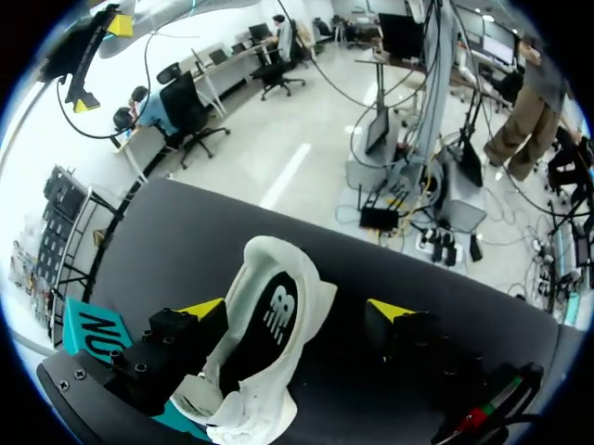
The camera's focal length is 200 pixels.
- the shoe at (270, 343) range from camera: 7.3 inches
- the spot at pixel (416, 135) range from camera: 27.9 inches
- the spot at pixel (341, 217) range from camera: 40.4 inches
- the spot at pixel (405, 129) range from camera: 53.3 inches
- the spot at pixel (168, 136) range from camera: 63.3 inches
- the spot at pixel (389, 165) range from camera: 32.0 inches
- the spot at pixel (342, 165) z distance from camera: 52.7 inches
- camera-to-spot at pixel (159, 99) distance: 45.4 inches
